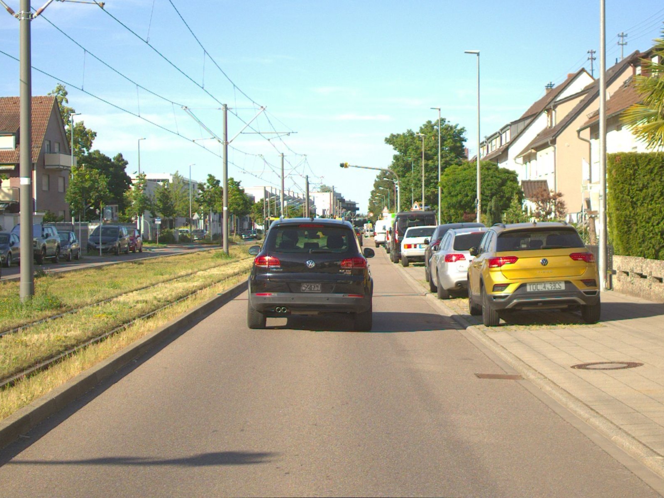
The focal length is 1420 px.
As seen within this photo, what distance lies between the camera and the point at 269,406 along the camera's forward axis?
39.7ft

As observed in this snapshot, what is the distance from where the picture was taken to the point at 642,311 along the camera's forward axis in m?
23.5

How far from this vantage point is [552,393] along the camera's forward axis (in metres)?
13.6

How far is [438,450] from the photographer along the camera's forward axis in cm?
986

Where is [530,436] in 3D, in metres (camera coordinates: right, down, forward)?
(1.48, 1.39, 10.63)

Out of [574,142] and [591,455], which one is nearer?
[591,455]

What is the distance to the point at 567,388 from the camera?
13657 millimetres

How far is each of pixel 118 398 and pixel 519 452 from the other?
4227mm

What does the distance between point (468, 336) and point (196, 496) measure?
12.4 metres

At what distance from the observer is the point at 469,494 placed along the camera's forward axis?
8241mm

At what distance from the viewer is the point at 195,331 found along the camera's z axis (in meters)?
19.9

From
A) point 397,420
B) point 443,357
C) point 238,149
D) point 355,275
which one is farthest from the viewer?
point 238,149

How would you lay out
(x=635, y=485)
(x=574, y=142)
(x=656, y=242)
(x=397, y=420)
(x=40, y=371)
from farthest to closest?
(x=574, y=142)
(x=656, y=242)
(x=40, y=371)
(x=397, y=420)
(x=635, y=485)

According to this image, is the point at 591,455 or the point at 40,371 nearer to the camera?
the point at 591,455

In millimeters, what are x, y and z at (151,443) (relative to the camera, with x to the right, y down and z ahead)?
(-1263, 1351, 9950)

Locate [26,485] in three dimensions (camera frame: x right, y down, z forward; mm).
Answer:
(-1772, 1366, 8261)

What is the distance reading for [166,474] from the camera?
28.8 ft

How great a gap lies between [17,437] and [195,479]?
1677mm

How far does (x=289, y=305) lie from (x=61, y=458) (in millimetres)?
10717

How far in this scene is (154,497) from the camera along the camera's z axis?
26.4 feet

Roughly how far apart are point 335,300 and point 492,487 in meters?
11.6

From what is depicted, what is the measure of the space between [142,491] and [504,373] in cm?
773

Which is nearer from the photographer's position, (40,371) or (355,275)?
(40,371)
